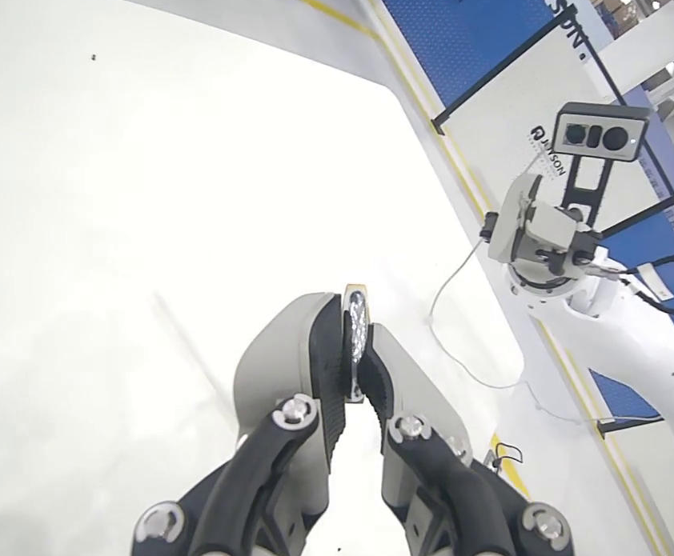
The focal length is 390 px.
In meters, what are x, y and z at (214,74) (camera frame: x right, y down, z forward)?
(-0.121, -0.201, 0.411)

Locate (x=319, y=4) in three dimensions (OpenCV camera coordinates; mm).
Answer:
(-106, -1710, 2593)

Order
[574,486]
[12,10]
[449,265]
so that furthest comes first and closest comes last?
[574,486], [449,265], [12,10]

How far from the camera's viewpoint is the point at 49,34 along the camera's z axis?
0.30 meters

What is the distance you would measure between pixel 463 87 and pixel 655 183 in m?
1.52

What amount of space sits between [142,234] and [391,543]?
32.6 centimetres

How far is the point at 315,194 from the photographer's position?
44.4 cm

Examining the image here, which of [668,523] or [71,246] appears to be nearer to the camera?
[71,246]

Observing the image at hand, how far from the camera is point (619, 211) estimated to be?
2.54m

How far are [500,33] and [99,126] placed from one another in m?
3.26

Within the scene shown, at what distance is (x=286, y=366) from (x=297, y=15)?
264.7cm

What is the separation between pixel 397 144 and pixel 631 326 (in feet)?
1.49

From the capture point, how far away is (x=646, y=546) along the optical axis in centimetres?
285.5

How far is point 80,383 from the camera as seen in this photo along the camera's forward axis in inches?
8.38

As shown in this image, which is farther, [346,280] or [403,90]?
[403,90]

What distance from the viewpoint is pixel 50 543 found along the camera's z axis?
171 millimetres

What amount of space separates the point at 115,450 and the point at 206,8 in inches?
77.83

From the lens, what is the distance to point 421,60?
3.17 meters

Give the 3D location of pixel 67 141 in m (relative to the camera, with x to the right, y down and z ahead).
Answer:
(-0.180, -0.091, 0.272)

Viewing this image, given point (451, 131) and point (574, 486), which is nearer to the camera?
point (574, 486)

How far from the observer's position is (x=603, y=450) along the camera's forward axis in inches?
118.66

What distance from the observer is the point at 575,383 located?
3.12m

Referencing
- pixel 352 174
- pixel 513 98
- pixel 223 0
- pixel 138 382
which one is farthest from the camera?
pixel 513 98
